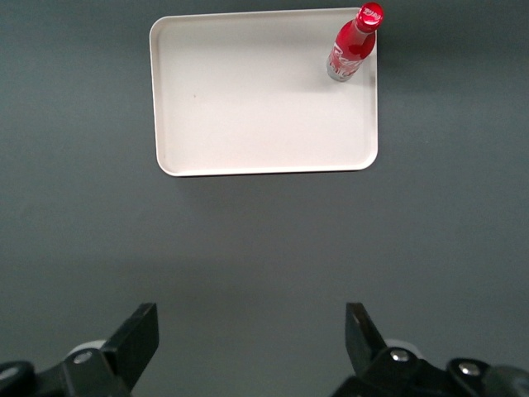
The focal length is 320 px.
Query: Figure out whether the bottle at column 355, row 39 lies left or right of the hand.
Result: right
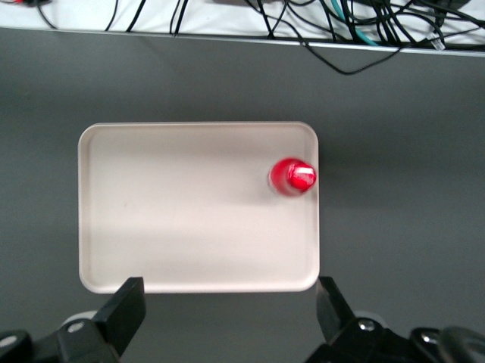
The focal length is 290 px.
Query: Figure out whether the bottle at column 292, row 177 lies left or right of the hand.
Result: right
